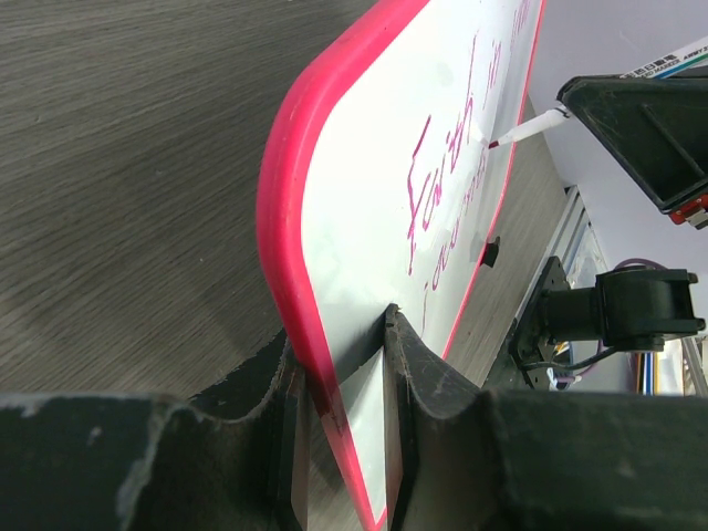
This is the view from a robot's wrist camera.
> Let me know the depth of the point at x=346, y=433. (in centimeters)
13.8
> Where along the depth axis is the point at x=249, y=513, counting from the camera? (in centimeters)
6.2
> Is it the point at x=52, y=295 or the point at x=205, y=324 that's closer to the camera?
point at x=52, y=295
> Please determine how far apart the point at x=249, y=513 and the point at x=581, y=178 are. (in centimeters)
77.9
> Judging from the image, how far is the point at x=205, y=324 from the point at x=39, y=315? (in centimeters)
7.4
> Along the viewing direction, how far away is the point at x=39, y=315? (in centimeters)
17.9
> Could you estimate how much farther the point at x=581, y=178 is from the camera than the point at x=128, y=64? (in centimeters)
49.1
